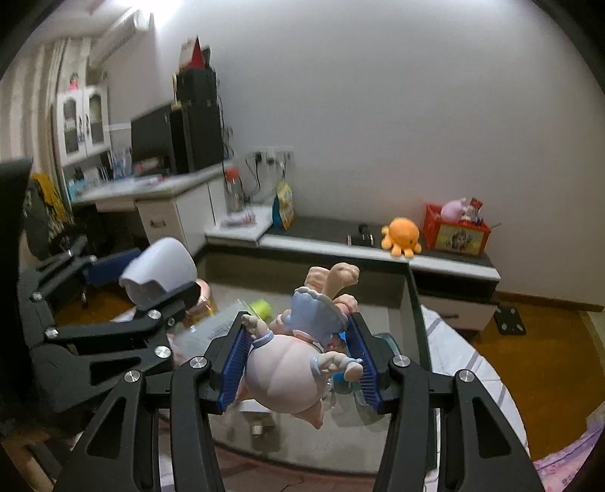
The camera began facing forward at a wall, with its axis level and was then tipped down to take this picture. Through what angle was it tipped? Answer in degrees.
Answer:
about 30 degrees
